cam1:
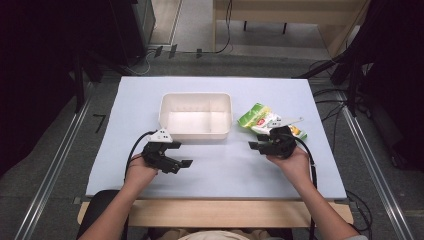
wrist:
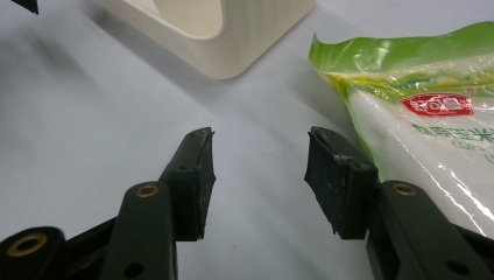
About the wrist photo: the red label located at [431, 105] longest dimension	3.8 centimetres
